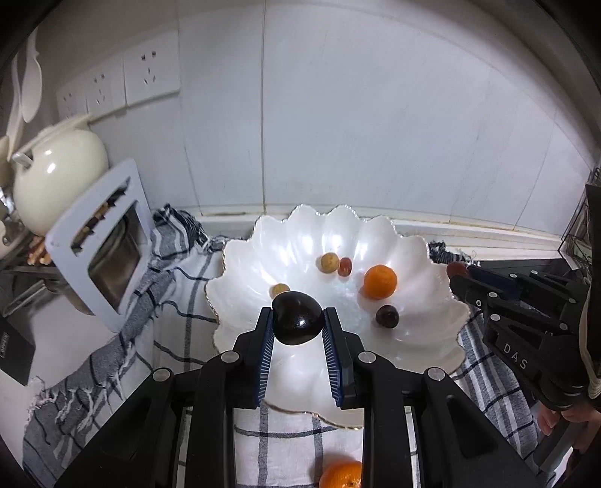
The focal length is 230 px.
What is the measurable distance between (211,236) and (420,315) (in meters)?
0.332

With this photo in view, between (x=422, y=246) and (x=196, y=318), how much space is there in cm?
31.9

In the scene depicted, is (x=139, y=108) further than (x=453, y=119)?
No

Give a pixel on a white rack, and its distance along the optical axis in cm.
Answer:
(101,240), 19.5 cm

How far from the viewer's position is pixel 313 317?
0.115 metres

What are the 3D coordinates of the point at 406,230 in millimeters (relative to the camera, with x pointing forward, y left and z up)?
(374, -191, 43)

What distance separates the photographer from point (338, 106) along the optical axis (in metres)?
0.249

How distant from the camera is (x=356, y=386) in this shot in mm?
69

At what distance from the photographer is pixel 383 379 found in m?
0.065

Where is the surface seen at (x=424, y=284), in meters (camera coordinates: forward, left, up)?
(0.277, -0.171, -0.040)

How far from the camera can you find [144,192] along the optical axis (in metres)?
0.313

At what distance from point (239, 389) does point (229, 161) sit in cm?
29.9

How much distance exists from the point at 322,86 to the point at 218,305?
0.279 m

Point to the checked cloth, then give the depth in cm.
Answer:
(113, 360), 18.8 cm

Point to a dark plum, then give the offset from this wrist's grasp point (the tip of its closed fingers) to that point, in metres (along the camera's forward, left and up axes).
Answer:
(296, 318), offset (-0.018, 0.000, 0.003)

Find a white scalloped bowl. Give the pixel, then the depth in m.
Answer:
(424, 330), 0.242 m

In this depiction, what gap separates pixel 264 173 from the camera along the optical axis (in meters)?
0.314

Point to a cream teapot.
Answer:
[56, 168]

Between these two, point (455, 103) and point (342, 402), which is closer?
point (342, 402)

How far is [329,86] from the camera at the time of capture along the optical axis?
0.230 m

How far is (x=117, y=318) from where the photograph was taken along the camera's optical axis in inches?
8.41

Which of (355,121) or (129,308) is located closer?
(129,308)

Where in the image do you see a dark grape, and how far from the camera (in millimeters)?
(387, 316), 252 millimeters
